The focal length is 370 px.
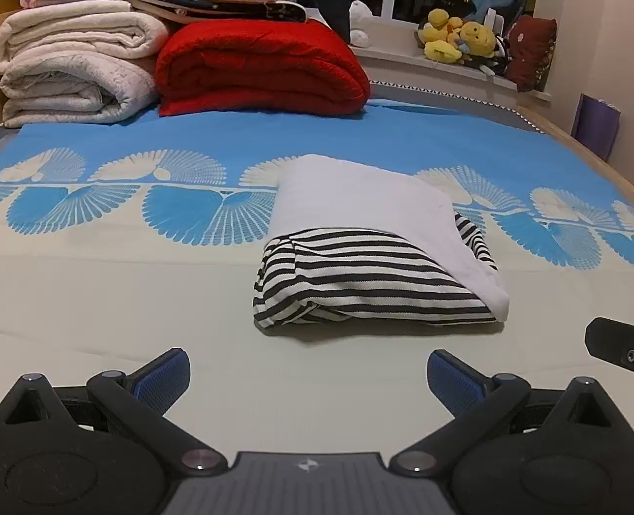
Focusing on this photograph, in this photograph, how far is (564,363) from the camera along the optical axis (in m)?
0.353

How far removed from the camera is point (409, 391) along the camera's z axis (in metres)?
0.322

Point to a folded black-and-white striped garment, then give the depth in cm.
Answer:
[370, 275], 36.4 cm

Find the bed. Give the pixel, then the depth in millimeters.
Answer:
[75,309], 357 millimeters

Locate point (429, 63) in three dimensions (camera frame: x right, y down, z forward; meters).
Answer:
(0.467, -0.809, 1.313)

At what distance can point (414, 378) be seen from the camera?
335mm

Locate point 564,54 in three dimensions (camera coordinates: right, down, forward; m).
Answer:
(1.103, -0.911, 1.155)

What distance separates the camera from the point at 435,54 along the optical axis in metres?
1.302

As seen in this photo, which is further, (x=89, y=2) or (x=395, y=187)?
(x=89, y=2)

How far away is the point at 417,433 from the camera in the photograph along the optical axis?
0.287 meters

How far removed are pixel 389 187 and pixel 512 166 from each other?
0.551 m

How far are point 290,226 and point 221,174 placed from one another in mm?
293

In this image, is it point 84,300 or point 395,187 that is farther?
point 395,187

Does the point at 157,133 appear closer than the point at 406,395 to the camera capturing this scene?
No

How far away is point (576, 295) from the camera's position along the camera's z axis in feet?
1.489

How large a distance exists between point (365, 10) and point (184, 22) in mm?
818

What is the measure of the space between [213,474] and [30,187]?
78.4 cm

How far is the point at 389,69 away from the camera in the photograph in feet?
4.372

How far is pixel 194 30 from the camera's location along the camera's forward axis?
80.2cm
